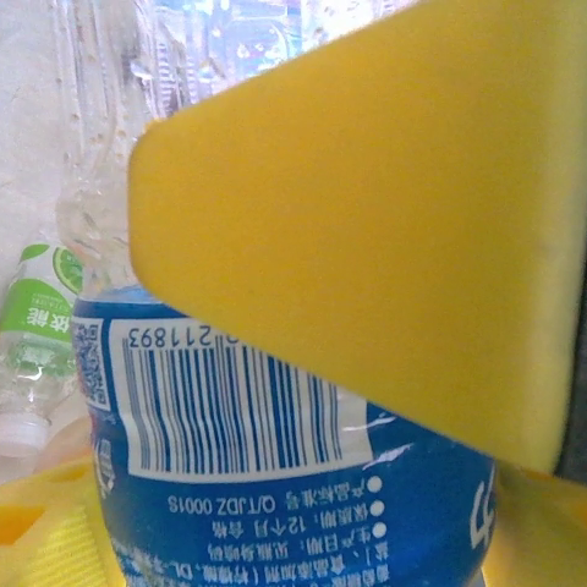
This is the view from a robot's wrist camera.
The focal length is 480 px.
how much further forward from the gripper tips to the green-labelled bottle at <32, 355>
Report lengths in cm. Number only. 18.4
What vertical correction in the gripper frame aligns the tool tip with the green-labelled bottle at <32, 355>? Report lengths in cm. 9.2 down
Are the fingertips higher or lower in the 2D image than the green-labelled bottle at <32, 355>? lower
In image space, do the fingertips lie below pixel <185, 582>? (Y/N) N
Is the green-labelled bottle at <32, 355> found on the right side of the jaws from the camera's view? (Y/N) N
